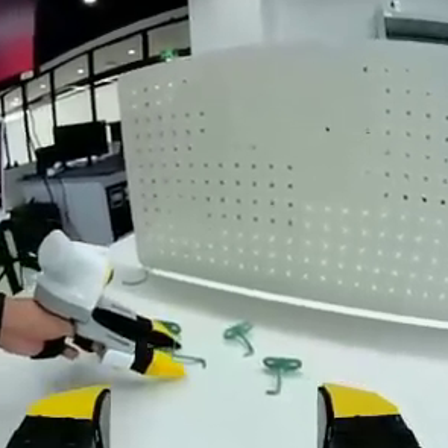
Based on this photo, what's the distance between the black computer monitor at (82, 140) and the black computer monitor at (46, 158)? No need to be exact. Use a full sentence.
The 3D distance between the black computer monitor at (82, 140) and the black computer monitor at (46, 158) comes to 412 millimeters.
